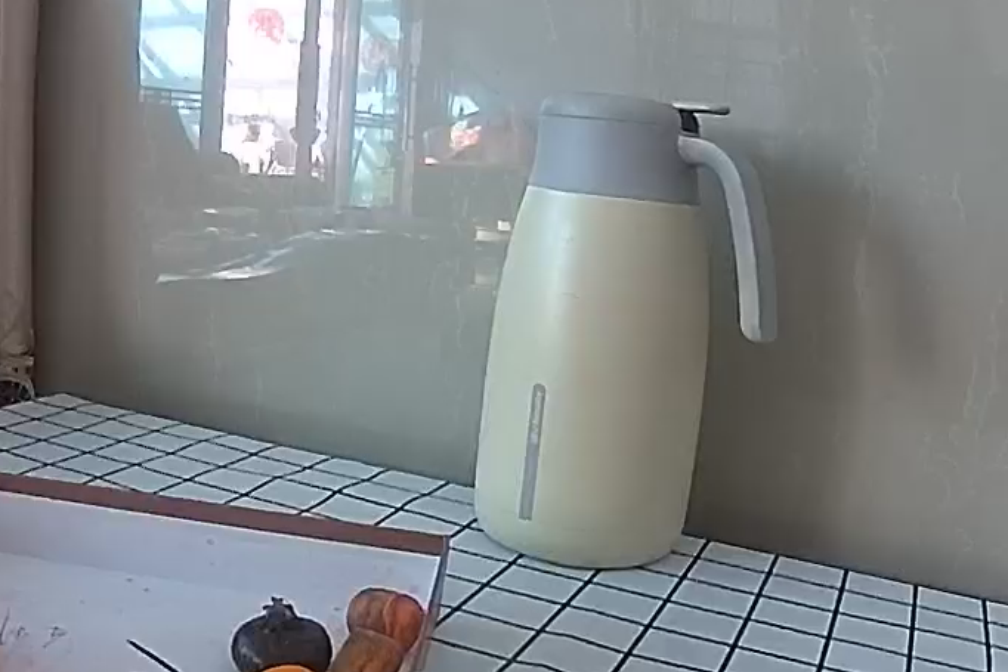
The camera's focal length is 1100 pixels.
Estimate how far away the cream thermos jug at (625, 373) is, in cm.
64.0
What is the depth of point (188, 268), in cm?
91.1
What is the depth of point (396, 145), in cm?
79.3
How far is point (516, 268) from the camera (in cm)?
63.7
